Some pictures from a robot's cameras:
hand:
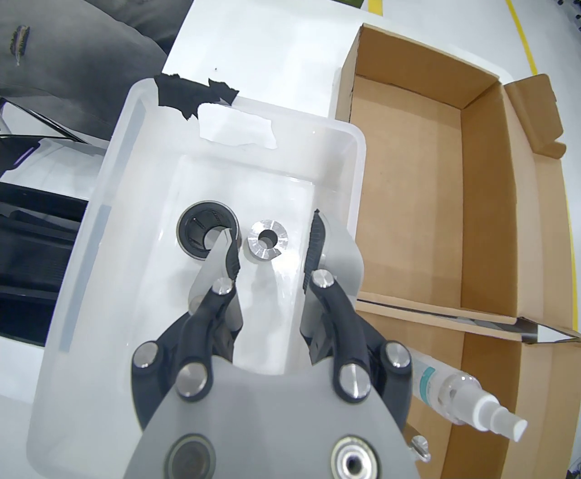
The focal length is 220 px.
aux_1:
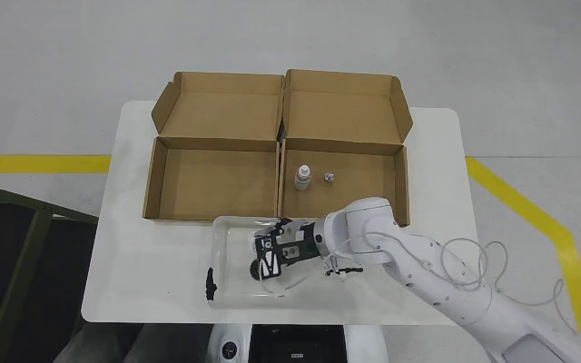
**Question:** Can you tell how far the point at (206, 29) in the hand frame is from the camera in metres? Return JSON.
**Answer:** {"answer_m": 0.298}

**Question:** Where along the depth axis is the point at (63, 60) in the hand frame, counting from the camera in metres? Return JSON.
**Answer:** {"answer_m": 0.307}

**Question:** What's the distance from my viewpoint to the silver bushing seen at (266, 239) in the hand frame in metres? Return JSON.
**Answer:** {"answer_m": 0.220}

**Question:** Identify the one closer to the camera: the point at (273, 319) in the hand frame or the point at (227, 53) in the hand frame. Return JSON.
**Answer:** {"answer": "point at (273, 319) in the hand frame"}

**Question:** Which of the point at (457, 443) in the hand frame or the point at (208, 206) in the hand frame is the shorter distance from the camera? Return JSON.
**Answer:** {"answer": "point at (208, 206) in the hand frame"}

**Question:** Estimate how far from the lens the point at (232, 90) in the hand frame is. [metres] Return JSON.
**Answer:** {"answer_m": 0.168}

